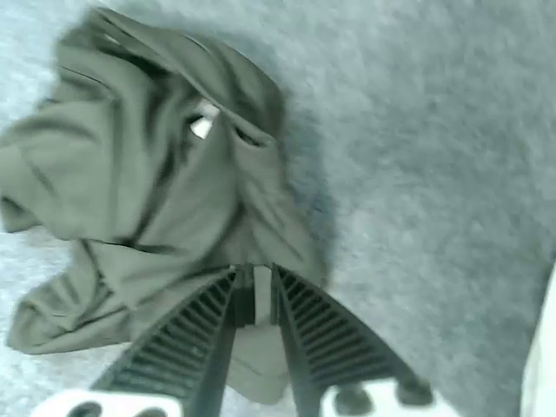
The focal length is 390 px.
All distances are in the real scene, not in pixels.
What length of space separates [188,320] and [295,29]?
194 millimetres

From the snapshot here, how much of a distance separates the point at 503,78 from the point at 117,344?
0.29 m

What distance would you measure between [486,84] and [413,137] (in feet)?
0.17

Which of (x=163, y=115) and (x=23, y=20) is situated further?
(x=23, y=20)

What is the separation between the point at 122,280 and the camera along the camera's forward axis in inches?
8.75

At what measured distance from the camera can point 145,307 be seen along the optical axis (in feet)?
0.75

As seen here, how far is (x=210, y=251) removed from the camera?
0.23 m

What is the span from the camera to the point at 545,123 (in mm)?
229

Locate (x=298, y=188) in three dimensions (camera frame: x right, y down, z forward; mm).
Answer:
(14, -13, 241)

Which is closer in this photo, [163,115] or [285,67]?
[163,115]

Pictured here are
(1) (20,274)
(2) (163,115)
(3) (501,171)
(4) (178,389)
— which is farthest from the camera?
(1) (20,274)

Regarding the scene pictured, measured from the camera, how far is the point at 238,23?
0.24 meters

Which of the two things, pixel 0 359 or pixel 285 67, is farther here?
pixel 0 359

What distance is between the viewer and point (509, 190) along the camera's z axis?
9.18 inches

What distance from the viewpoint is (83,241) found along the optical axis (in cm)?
22.9

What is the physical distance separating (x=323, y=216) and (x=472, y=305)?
4.16 inches

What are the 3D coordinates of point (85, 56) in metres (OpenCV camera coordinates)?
(-0.108, -0.087, 0.223)

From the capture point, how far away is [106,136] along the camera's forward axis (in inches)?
8.49

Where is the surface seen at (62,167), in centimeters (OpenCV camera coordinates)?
(-12.0, -2.4, 22.3)

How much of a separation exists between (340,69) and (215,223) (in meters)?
0.12

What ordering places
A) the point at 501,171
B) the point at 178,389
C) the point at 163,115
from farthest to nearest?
the point at 501,171 → the point at 163,115 → the point at 178,389

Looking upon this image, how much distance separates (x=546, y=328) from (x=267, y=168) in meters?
0.20

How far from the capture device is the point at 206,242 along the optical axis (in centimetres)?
22.2
